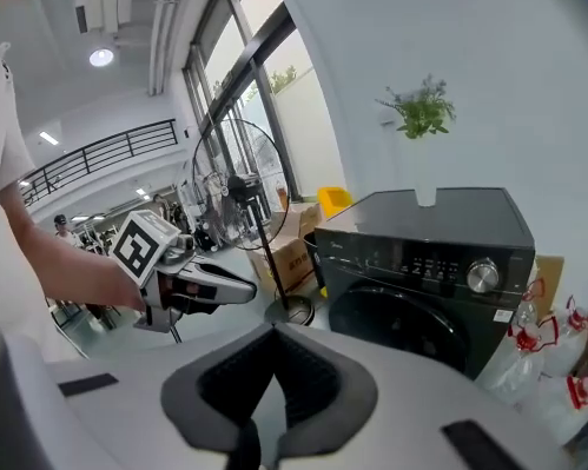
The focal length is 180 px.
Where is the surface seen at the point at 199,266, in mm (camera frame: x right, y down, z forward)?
(-129, 44, 221)

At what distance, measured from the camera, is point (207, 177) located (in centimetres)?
333.4

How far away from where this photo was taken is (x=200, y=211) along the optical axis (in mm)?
3809

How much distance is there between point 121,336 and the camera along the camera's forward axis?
138.6cm

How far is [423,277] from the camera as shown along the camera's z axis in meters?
0.36

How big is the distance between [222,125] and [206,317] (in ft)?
10.20

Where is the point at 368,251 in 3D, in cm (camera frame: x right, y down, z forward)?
(19.8, 4.3, 46.2)

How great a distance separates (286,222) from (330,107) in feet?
3.43

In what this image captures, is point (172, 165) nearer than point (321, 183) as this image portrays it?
No

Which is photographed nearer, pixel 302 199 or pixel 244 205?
pixel 244 205

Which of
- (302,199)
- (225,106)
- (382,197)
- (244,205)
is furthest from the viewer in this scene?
(225,106)

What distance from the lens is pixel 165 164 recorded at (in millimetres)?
3672

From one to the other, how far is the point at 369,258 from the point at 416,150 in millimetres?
353

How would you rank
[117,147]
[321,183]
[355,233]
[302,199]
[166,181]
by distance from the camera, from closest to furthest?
[355,233]
[321,183]
[302,199]
[117,147]
[166,181]

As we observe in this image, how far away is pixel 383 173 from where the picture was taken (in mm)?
1031

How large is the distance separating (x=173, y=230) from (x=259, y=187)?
0.89 metres

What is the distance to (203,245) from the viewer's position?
341.5 cm

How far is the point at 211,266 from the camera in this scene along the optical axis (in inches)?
9.39

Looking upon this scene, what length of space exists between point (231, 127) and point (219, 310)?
2.72m

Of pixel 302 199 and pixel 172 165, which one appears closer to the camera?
pixel 302 199

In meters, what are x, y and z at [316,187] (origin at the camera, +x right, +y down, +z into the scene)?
(0.244, -0.504, 1.885)

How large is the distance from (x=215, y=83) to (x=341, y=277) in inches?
133.26

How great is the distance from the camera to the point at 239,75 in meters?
1.79
